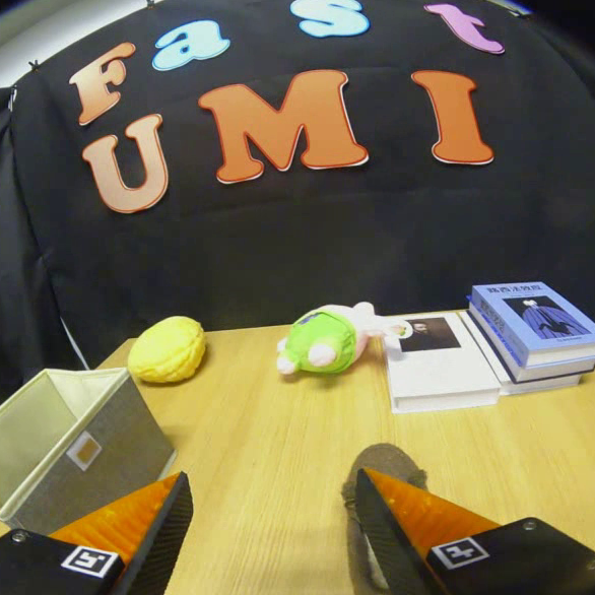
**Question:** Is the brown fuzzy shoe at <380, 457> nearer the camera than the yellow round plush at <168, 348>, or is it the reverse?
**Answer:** The closer one is the brown fuzzy shoe.

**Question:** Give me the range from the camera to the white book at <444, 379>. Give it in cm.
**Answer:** 42.0 cm, roughly.

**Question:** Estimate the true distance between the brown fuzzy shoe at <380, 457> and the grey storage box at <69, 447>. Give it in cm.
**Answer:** 29.4 cm or so.

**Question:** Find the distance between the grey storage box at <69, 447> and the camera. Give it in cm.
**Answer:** Maybe 25.1 cm.

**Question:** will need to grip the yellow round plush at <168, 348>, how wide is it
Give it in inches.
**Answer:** Around 5.7 in, I'd say.

